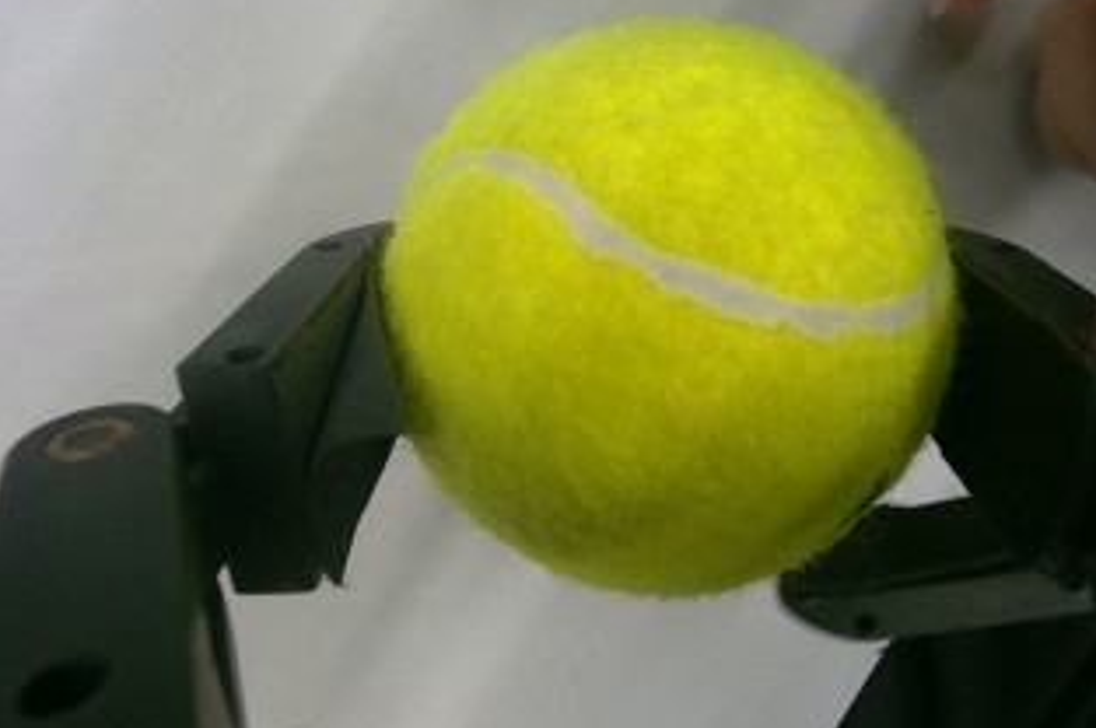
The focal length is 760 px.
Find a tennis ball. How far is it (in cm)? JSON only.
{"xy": [667, 278], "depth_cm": 6.1}
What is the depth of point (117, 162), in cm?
14.3
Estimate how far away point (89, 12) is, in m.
0.139
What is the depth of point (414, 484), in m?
0.165
